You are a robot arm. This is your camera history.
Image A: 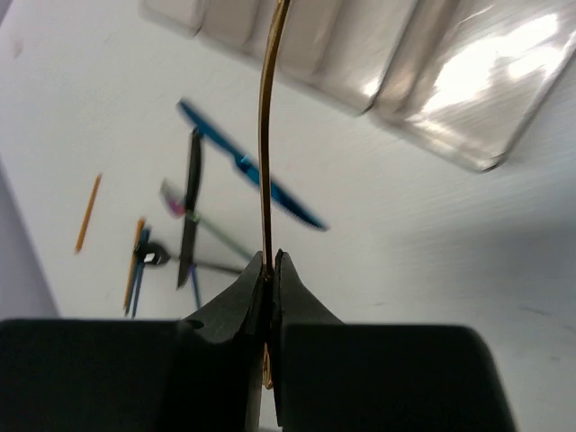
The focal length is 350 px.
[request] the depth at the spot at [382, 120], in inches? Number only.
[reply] 11
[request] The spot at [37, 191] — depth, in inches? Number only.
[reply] 26
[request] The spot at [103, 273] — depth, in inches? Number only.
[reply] 23
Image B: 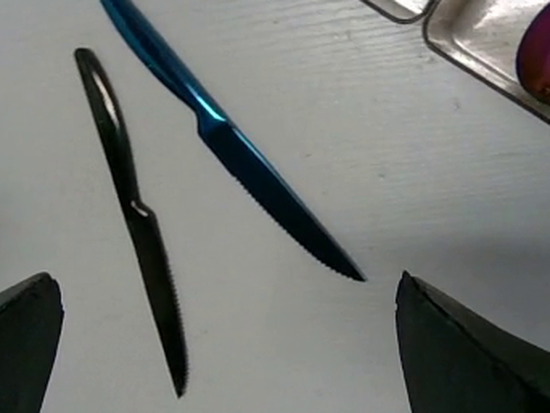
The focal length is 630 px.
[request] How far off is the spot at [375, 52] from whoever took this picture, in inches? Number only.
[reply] 12
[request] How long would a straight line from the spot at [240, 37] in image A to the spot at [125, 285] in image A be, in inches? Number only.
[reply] 17
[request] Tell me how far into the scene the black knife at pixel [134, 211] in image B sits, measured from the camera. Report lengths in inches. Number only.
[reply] 15
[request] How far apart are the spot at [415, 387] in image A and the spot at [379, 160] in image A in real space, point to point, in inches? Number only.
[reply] 10
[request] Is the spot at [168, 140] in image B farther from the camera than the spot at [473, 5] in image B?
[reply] yes
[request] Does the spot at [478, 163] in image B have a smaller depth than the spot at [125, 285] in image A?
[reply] yes
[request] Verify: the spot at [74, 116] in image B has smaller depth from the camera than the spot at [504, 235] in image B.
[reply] no
